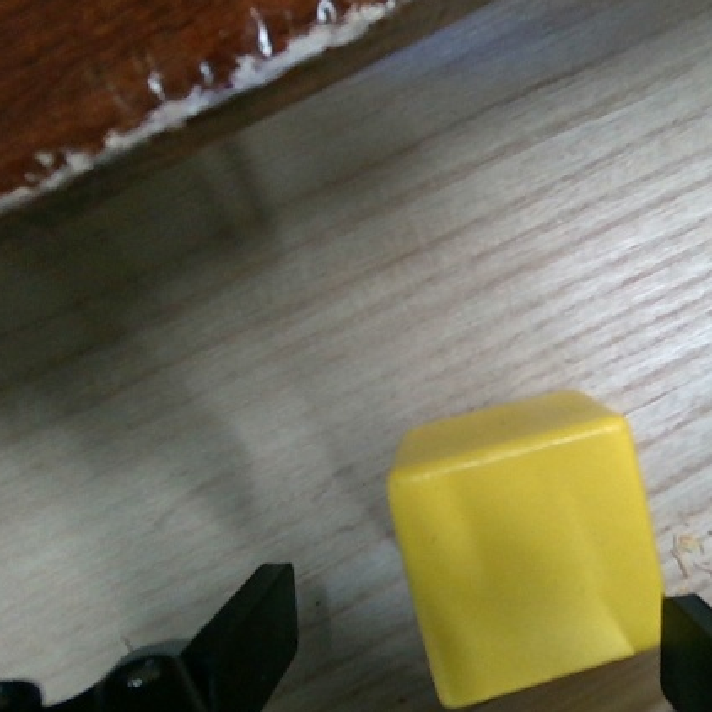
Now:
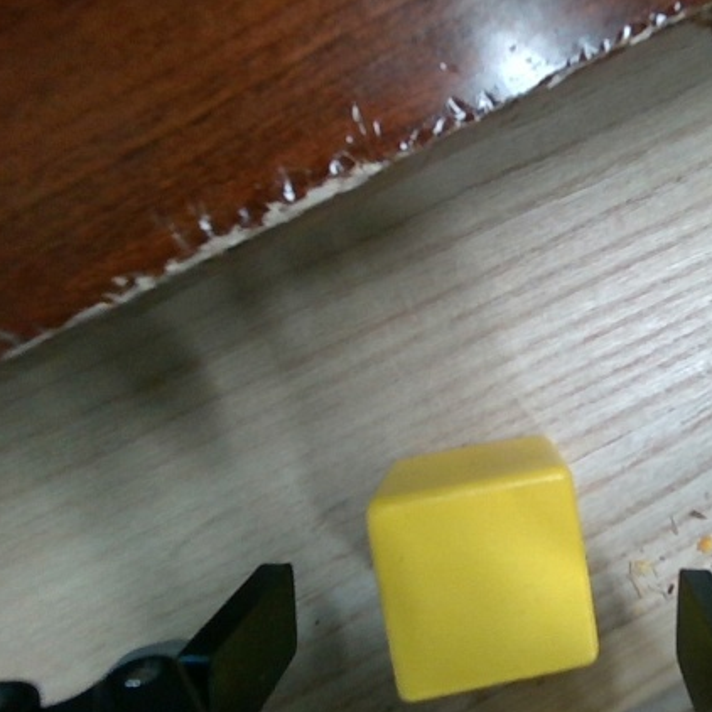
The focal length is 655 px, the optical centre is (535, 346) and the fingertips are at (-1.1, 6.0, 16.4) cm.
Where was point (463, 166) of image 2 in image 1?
[483, 81]
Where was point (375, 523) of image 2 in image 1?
[397, 498]
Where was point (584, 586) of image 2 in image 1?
[651, 558]
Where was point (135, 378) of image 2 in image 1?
[112, 326]
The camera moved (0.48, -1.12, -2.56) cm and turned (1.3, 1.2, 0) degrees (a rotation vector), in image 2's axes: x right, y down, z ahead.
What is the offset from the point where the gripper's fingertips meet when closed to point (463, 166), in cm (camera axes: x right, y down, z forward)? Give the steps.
Match in image 1: (483, 81)
Lens distortion: small
Without the rotation = (483, 81) rotated by (-1.3, -1.2, 0) degrees = (470, 98)
Parallax in y = 98 − 166 = -68 px
Pixels from centre = 98 − 346 = -248 px
Depth = (focal length × move down − pixels from centre × move ahead) ÷ parallax = (655 × (-1.12) − (-248) × (-2.56)) ÷ (-68) = (-733.6 − 634.88) ÷ (-68) = -1368.48 ÷ (-68) = 20.1 cm
Right of the camera = (x − centre x) × depth ÷ focal length = (463 − 535) × 20.1 ÷ 655 = -2.2 cm
Down from the camera = (y − centre y) × depth ÷ focal length = (166 − 346) × 20.1 ÷ 655 = -5.5 cm
Offset = (right, down, depth) − fingertips = (-2.2, -5.5, 20.1) − (-1.1, 6.0, 16.4) = (-1.1, -11.5, 3.7) cm
Between the fingers? no
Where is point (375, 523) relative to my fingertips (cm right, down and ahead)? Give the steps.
Match in image 1: (397, 498)
Lens distortion: small
Without the rotation = (397, 498) rotated by (-1.3, -1.2, 0) degrees = (382, 514)
Parallax in y = 514 − 523 = -9 px, too small to triangulate
Depth ≈ 15.3 cm
Right of the camera = (x − centre x) × depth ÷ focal length = (375 − 535) × 15.3 ÷ 655 = -3.7 cm
Down from the camera = (y − centre y) × depth ÷ focal length = (523 − 346) × 15.3 ÷ 655 = 4.1 cm
Offset = (right, down, depth) − fingertips = (-3.7, 4.1, 15.3) − (-1.1, 6.0, 16.4) = (-2.6, -1.9, -1.1) cm
Between the fingers? no
